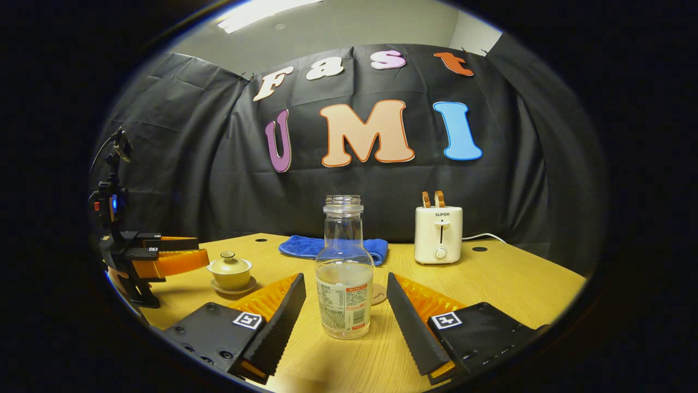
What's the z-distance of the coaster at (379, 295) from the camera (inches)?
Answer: about 9.8 inches
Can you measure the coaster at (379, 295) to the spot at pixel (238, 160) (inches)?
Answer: about 41.6 inches
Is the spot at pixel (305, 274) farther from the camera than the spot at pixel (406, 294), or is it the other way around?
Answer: the spot at pixel (305, 274)
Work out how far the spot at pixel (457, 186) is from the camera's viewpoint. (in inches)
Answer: about 21.6 inches
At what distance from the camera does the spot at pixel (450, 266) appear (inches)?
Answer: about 13.9 inches
